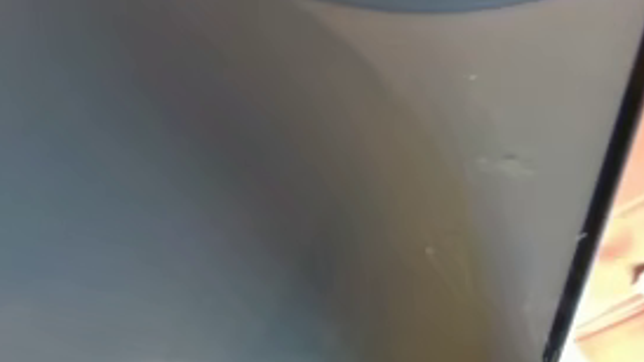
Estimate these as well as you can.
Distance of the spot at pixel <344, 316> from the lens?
8 cm
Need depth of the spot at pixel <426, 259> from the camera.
8 cm
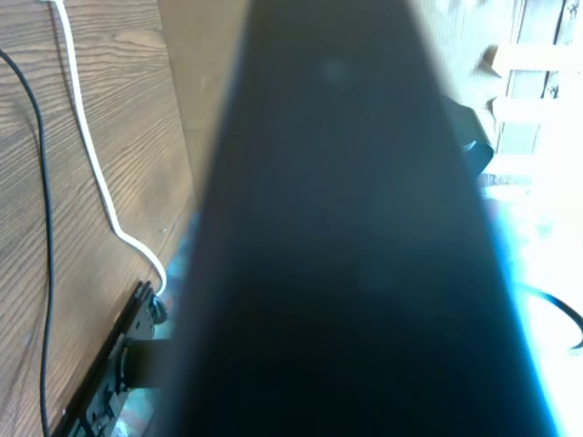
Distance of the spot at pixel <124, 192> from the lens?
61 cm
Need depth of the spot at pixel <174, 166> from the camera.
85 cm
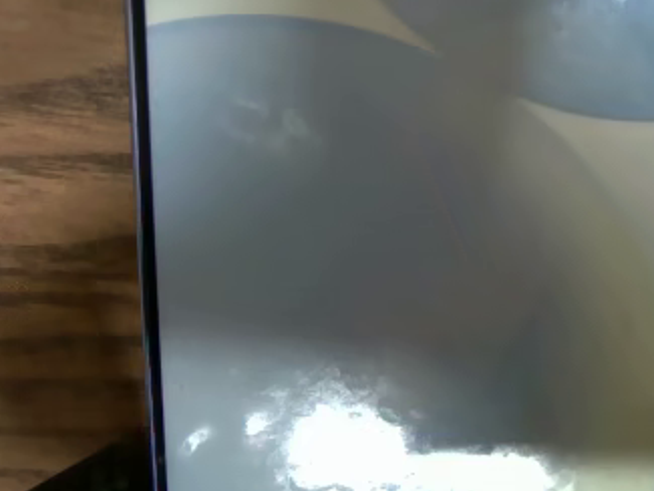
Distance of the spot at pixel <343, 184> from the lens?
7 cm
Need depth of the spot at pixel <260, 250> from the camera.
8 cm
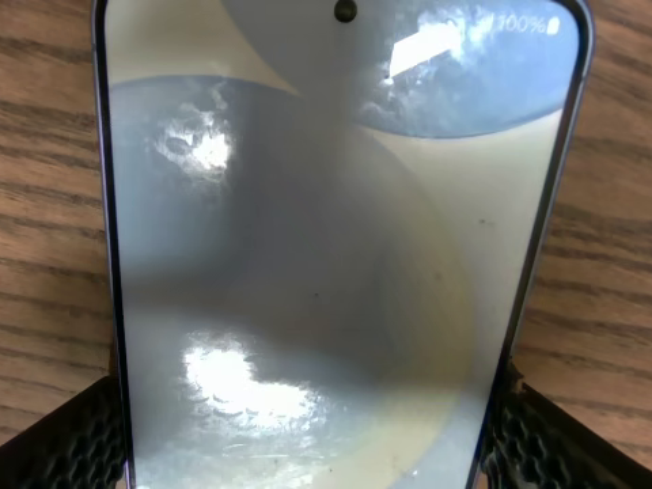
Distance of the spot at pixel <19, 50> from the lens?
7 cm
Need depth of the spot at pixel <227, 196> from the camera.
7 cm
